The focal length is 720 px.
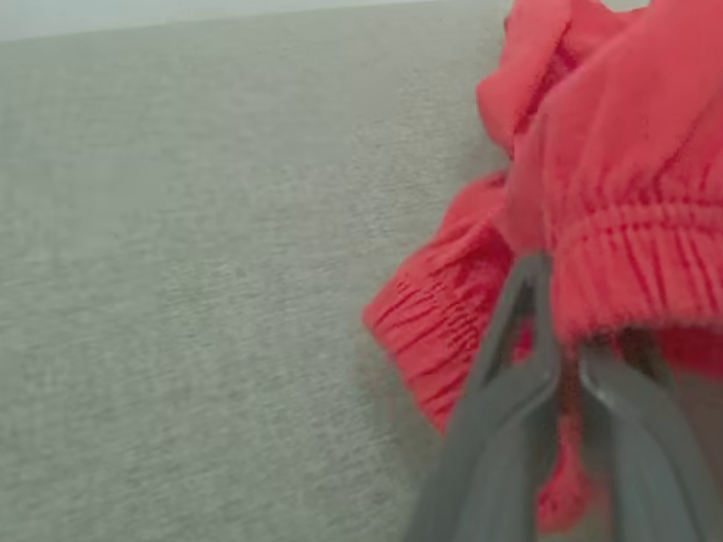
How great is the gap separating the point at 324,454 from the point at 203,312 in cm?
5.6

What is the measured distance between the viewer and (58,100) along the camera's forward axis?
0.298 metres

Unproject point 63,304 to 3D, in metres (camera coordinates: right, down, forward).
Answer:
(-0.076, 0.009, 0.207)

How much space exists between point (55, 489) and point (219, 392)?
0.124 feet

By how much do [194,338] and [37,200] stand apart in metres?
0.083

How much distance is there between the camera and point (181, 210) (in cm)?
23.6

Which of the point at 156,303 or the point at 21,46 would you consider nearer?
the point at 156,303

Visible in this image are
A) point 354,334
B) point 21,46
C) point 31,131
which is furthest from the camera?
point 21,46

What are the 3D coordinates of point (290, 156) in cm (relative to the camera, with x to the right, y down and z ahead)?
(-2.4, -4.0, 25.9)

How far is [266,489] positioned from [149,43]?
0.246 meters

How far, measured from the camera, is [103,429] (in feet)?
0.580

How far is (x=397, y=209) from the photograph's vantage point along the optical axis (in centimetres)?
23.2

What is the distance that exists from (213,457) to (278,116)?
15.0 centimetres

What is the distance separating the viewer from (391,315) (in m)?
0.162

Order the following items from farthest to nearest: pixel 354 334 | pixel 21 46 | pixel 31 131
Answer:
pixel 21 46, pixel 31 131, pixel 354 334

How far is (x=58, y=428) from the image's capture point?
0.585ft

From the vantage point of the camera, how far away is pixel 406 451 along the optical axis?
168 millimetres

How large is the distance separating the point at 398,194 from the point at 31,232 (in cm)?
10.6

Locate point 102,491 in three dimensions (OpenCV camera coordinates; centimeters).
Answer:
(-5.3, 4.6, 16.6)

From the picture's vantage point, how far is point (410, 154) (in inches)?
10.10

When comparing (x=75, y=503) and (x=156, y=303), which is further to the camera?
(x=156, y=303)

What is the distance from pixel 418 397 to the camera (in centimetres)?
15.3
